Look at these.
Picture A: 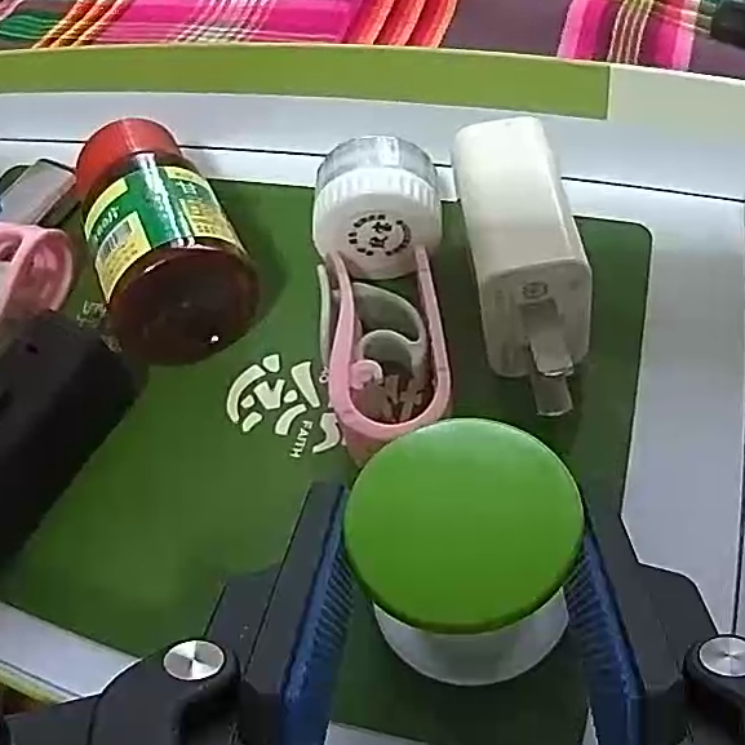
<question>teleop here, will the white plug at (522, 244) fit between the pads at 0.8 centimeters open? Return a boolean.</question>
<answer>false</answer>
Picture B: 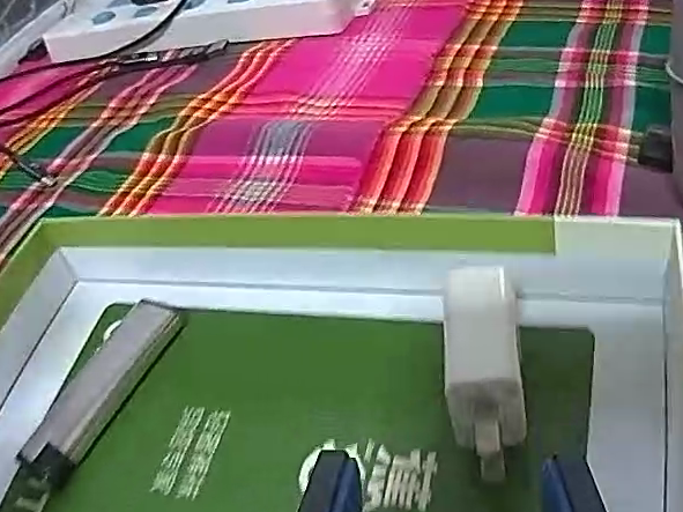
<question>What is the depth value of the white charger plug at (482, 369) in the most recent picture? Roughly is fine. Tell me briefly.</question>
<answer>About 18 centimeters from the camera.</answer>
